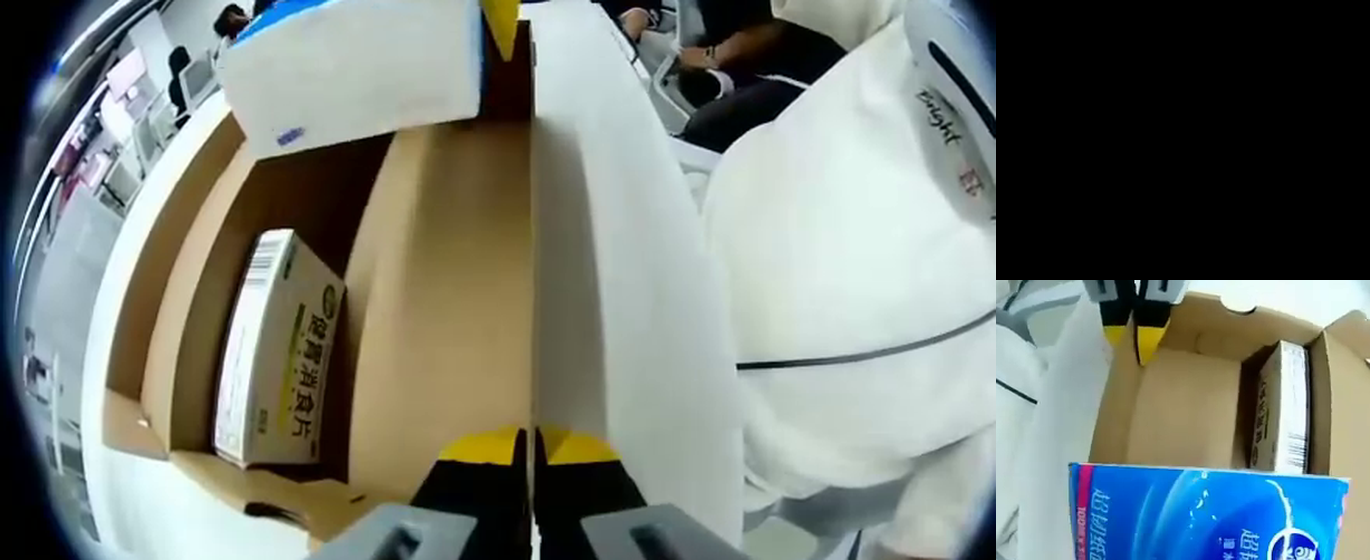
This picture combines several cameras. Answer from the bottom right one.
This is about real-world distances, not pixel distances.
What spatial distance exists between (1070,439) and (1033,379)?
0.118 meters

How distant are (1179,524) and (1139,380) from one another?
0.622 feet

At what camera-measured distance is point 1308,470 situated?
158 mm

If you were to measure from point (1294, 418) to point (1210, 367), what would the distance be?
0.367ft

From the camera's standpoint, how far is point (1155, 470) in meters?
0.064

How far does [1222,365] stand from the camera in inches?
9.86

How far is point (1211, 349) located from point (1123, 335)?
0.111 metres

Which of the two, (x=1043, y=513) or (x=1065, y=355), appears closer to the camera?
(x=1043, y=513)

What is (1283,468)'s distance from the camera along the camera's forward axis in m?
0.158

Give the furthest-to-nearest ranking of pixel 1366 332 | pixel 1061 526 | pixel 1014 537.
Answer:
pixel 1014 537, pixel 1061 526, pixel 1366 332

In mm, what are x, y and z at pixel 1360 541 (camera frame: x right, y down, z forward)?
(153, 94, 137)

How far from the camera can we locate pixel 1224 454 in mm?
225

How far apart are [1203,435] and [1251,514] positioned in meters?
0.172

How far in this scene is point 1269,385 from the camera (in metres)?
0.206

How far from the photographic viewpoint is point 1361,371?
175 millimetres

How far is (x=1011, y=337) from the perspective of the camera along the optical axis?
26.9 centimetres

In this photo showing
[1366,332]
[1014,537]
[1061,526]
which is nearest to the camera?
[1366,332]

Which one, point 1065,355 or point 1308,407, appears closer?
point 1308,407

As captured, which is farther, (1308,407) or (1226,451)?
(1226,451)

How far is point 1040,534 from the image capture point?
19.7 centimetres

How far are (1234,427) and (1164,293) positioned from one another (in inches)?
5.67

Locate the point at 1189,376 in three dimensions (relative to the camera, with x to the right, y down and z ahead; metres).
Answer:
(0.007, -0.046, 0.245)

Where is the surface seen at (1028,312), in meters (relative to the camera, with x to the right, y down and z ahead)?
(-0.327, -0.250, 0.388)
